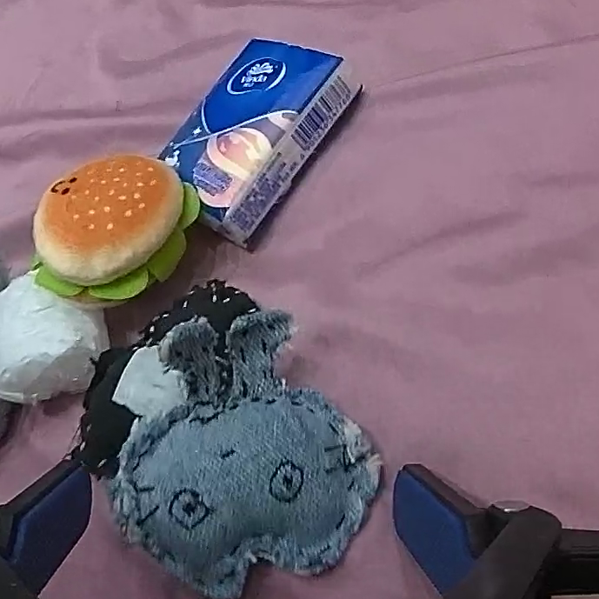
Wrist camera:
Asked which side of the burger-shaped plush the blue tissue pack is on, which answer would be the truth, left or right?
right
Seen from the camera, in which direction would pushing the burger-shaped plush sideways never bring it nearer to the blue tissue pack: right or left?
left
